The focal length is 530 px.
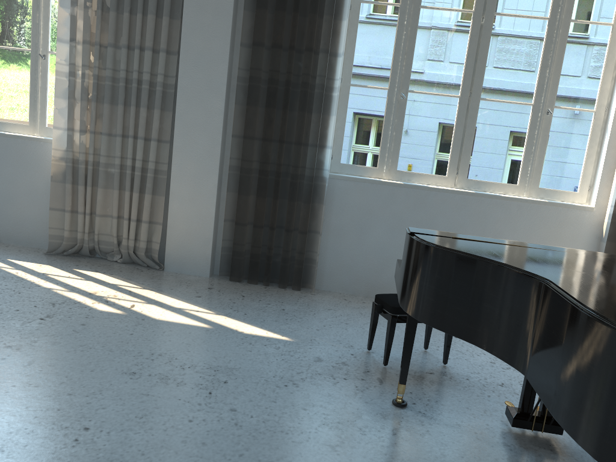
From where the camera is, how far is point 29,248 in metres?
4.44

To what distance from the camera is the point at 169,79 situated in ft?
13.4

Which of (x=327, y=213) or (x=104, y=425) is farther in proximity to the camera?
(x=327, y=213)

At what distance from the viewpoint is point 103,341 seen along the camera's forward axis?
2757 millimetres

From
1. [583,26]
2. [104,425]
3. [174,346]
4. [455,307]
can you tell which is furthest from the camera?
[583,26]

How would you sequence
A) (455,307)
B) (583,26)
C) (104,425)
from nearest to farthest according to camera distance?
(455,307)
(104,425)
(583,26)

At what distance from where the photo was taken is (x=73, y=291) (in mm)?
3488

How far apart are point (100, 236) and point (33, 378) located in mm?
2177

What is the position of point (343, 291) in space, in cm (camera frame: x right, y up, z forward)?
(28, -43, 423)

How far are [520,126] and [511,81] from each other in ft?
1.10

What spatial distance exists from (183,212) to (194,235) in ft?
0.66

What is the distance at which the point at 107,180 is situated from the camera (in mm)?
4238

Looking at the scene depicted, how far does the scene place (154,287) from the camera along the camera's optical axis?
379 cm

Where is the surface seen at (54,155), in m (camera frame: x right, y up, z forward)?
(-2.00, 0.65, 4.21)

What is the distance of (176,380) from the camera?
95.5 inches

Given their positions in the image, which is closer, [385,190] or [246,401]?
[246,401]

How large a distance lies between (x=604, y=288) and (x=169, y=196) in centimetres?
343

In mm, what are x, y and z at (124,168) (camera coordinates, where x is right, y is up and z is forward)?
(-1456, 552, 4226)

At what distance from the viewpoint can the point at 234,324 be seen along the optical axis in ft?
10.6

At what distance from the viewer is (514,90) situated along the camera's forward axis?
3.94 meters

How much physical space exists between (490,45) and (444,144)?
77 cm

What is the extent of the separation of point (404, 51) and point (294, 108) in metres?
0.92

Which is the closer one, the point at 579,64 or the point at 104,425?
the point at 104,425
